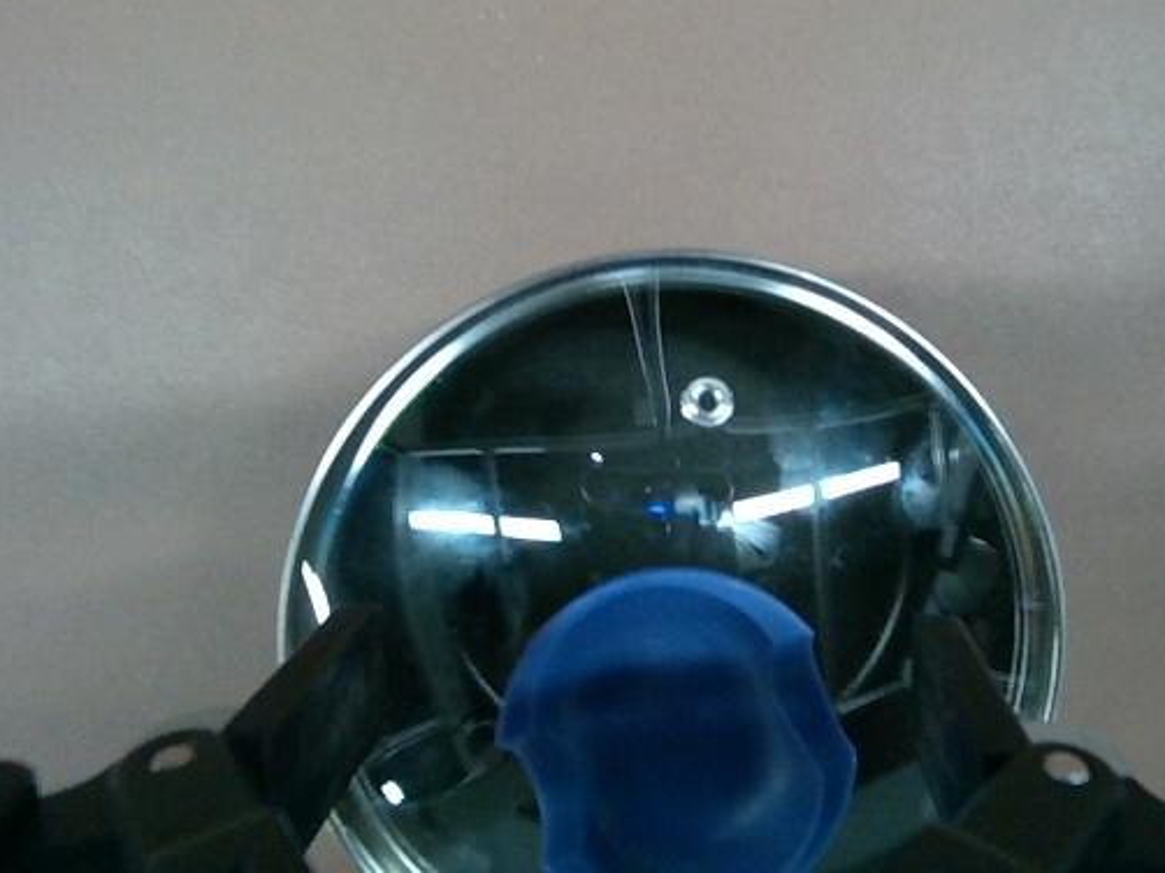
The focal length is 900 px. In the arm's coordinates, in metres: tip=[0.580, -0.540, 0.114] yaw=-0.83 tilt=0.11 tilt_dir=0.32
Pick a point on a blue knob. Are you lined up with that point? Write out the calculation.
Blue knob: at (669, 720)
Going straight down, the gripper lands at: (649, 665)
Error right in the image ≈ 0.004 m
Error up in the image ≈ -0.003 m
Image right, in the arm's axes = (cos(yaw), sin(yaw)) = (cos(-0.83), sin(-0.83)) = (0.675, -0.738)
Image up, in the arm's axes = (-sin(yaw), cos(yaw)) = (0.738, 0.675)
Move = error right · image right + error up · image up = 0.004 · (0.675, -0.738) + (-0.003) · (0.738, 0.675) = (0.000, -0.005) m
Target = tip + move = (0.580, -0.540) + (0.000, -0.005) = (0.580, -0.545) m
Length of the move = √(0.000² + (-0.005)²) = 0.005 m
Lined up (within 0.02 m)? 0.005 < 0.02, so yes
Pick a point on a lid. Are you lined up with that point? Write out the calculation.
Lid: at (722, 414)
Going straight down, the gripper lands at: (649, 665)
Error right in the image ≈ 0.016 m
Error up in the image ≈ 0.042 m
Image right, in the arm's axes = (cos(yaw), sin(yaw)) = (cos(-0.83), sin(-0.83)) = (0.675, -0.738)
Image up, in the arm's axes = (-sin(yaw), cos(yaw)) = (0.738, 0.675)
Move = error right · image right + error up · image up = 0.016 · (0.675, -0.738) + 0.042 · (0.738, 0.675) = (0.042, 0.017) m
Target = tip + move = (0.580, -0.540) + (0.042, 0.017) = (0.622, -0.523) m
Length of the move = √(0.042² + 0.017²) = 0.045 m
Lined up (within 0.02 m)? 0.045 ≥ 0.02, so no
